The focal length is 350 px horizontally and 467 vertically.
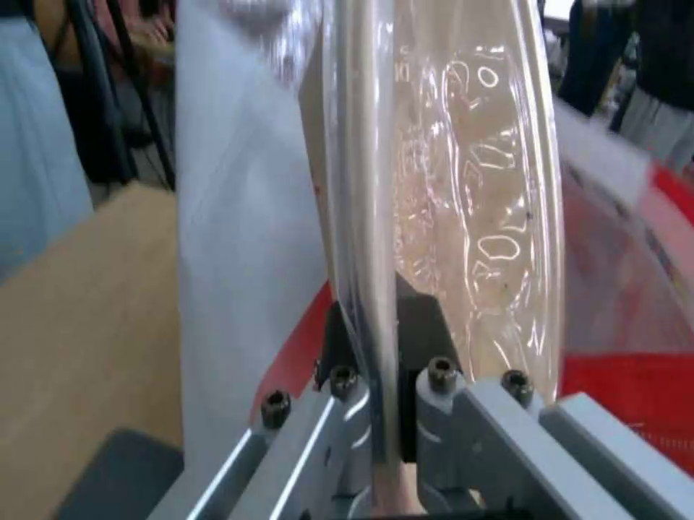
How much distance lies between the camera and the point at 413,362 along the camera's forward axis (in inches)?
4.13

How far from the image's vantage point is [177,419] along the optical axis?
338 millimetres
